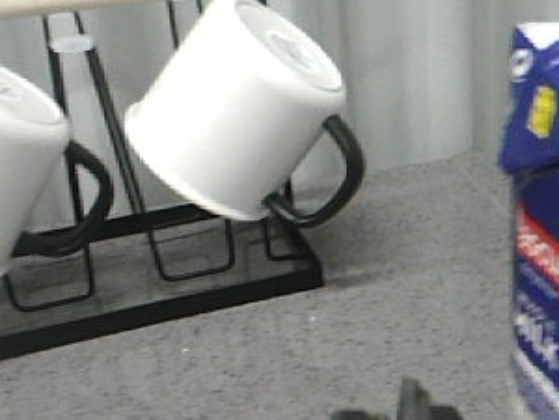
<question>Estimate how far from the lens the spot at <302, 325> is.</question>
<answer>I'd say 50.9 cm.</answer>
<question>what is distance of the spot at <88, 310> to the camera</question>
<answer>About 54.0 cm.</answer>
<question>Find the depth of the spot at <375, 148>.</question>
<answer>Maybe 71.3 cm.</answer>
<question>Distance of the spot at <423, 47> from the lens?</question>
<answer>That's 68.6 cm.</answer>
